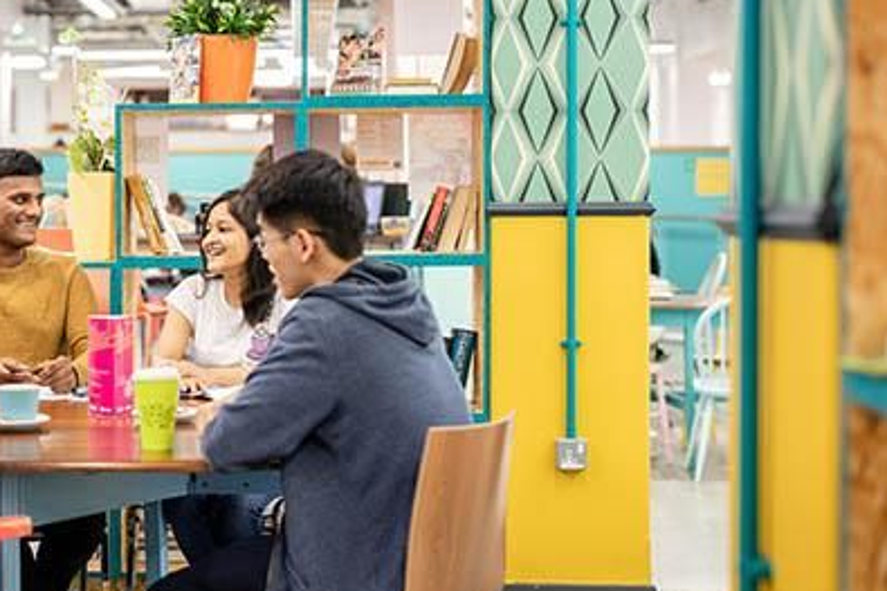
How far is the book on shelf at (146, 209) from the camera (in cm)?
443.4
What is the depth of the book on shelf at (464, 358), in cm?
402.3
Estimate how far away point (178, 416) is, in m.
3.182
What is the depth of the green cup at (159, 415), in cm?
284.0
